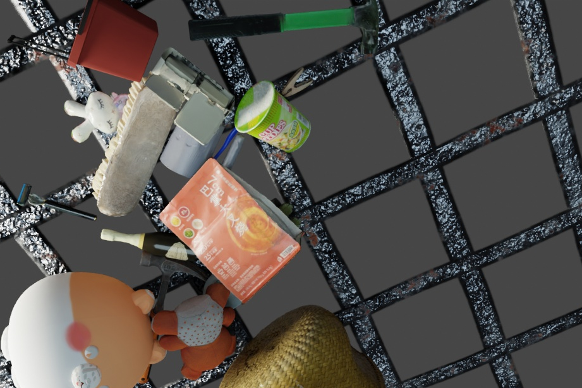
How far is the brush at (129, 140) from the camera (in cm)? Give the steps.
Opposite edges: (156, 94), (106, 215)
Physical size parallel to the image plane ≈ 23.2 cm
Size in pixels = √((156 − 106)² + (215 − 94)²) = 131 px
Focal length ≈ 580 px
Depth = focal length × physical size ÷ size in pixels = 580 × 23.2 ÷ 131 = 102.7 cm
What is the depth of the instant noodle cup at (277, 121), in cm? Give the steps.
Opposite edges: (244, 93), (298, 149)
Physical size parallel to the image plane ≈ 13.3 cm
Size in pixels = √((298 − 244)² + (149 − 93)²) = 78 px
Depth = focal length × physical size ÷ size in pixels = 580 × 13.3 ÷ 78 = 98.9 cm
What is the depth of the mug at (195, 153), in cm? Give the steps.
Opposite edges: (161, 162), (223, 126)
Physical size parallel to the image plane ≈ 12.7 cm
Size in pixels = √((223 − 161)² + (162 − 126)²) = 72 px
Depth = focal length × physical size ÷ size in pixels = 580 × 12.7 ÷ 72 = 102.3 cm
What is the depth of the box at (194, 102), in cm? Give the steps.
Opposite edges: (152, 69), (221, 123)
Physical size parallel to the image plane ≈ 14.2 cm
Size in pixels = √((221 − 152)² + (123 − 69)²) = 88 px
Depth = focal length × physical size ÷ size in pixels = 580 × 14.2 ÷ 88 = 93.6 cm
